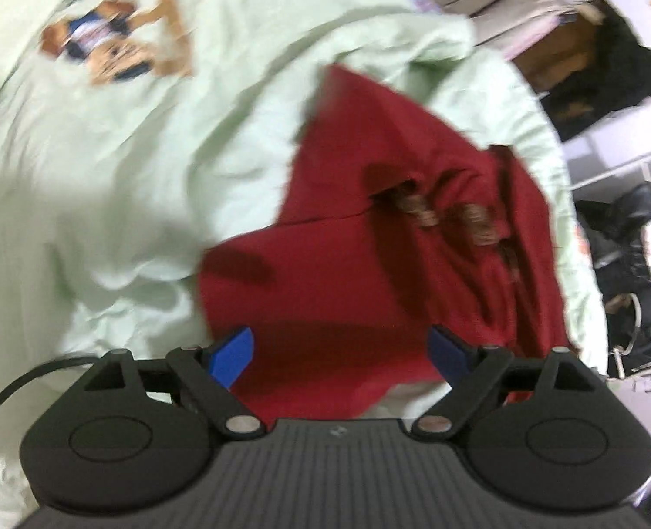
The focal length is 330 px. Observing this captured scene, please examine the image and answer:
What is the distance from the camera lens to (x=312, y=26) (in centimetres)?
26.7

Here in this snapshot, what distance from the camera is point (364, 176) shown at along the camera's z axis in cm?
23.0

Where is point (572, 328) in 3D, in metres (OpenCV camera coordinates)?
(0.503, 0.133, 0.512)

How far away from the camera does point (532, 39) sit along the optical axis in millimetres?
723

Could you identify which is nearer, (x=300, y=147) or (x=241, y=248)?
(x=241, y=248)

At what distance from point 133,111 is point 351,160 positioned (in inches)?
6.23

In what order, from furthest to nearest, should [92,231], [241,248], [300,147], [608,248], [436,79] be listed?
[608,248]
[436,79]
[300,147]
[241,248]
[92,231]

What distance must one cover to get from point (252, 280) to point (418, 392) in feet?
0.43

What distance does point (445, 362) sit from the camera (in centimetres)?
11.8

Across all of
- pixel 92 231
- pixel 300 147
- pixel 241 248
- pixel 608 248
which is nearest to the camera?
pixel 92 231

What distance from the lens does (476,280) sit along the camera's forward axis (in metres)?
0.23

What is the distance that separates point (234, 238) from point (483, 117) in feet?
1.24

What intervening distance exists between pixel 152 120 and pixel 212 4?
139 millimetres

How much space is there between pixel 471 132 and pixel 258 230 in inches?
13.02

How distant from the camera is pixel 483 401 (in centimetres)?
6.6

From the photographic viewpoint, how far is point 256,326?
176 mm

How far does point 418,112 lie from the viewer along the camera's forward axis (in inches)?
9.93

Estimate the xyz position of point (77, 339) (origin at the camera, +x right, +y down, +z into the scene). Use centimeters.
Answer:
(-13.1, 4.0, 13.0)

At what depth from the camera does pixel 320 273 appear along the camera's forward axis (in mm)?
198

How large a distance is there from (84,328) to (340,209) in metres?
0.18

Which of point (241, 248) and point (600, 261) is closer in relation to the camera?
point (241, 248)

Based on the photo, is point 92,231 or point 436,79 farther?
point 436,79

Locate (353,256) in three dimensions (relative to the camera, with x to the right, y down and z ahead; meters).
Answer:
(0.018, -0.005, 0.212)
